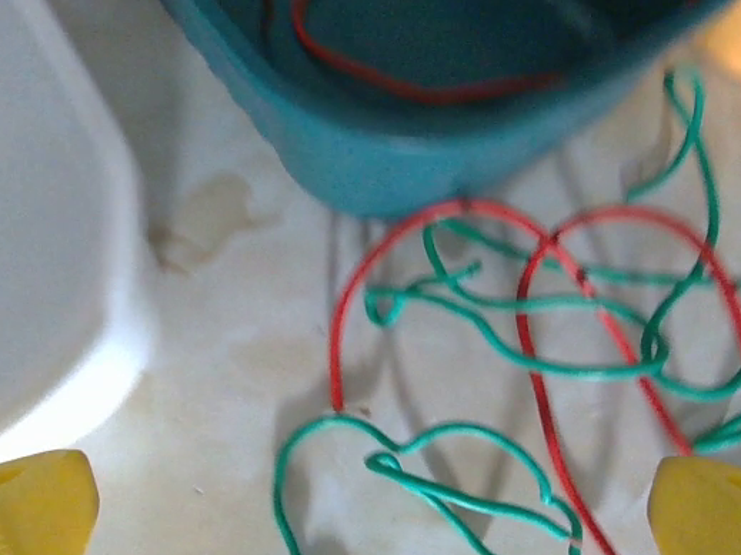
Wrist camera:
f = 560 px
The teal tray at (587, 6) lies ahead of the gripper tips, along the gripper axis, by 17.8 centimeters.
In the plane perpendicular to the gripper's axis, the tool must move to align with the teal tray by 8.5 centimeters right and 7.2 centimeters up.
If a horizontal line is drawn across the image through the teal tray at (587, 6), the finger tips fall below it.
